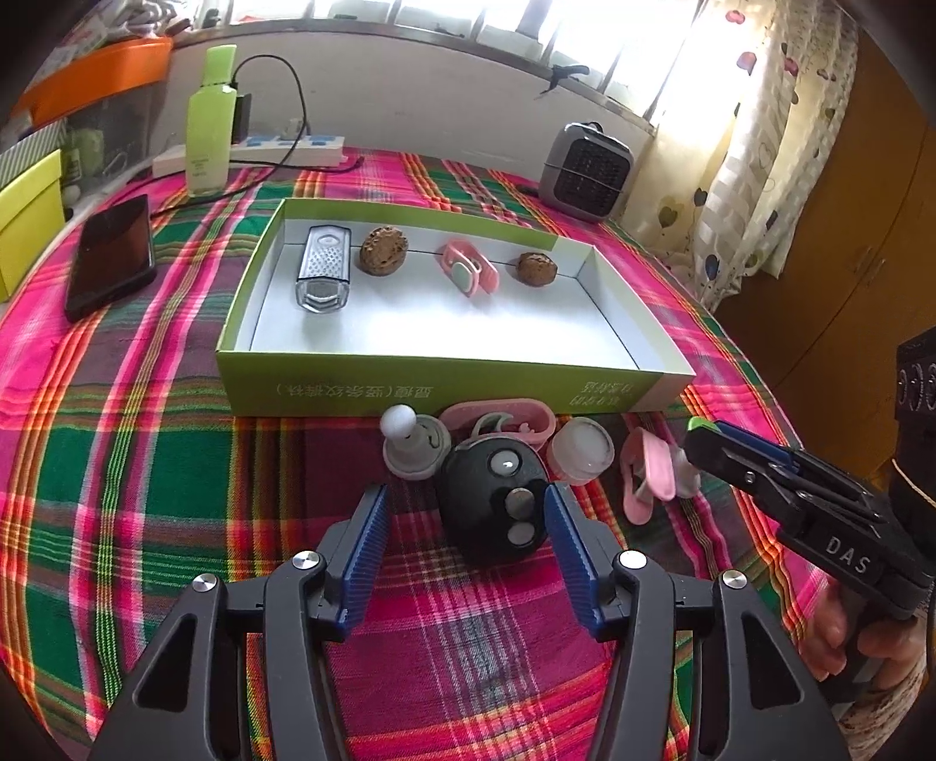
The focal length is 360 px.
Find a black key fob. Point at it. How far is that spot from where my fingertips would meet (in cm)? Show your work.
Where the fingertips would meet: at (467, 491), depth ≈ 13.1 cm
Black key fob: at (494, 506), depth ≈ 11.5 cm
Forward = object depth - fingertip depth = 11.5 - 13.1 = -1.6 cm
Right of the fingertips ≈ 0.9 cm
Down from the fingertips ≈ 0.1 cm
Total distance = √(forward² + right² + down²) = √((-1.6)² + 0.9² + 0.1²) = 1.8 cm
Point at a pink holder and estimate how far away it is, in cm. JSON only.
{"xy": [503, 416], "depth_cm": 15.0}
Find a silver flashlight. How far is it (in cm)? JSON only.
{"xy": [325, 269], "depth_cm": 16.0}
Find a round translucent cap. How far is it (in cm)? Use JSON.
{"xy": [581, 460], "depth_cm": 14.5}
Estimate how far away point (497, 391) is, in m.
0.147
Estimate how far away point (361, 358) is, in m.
0.117
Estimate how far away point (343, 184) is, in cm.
30.1
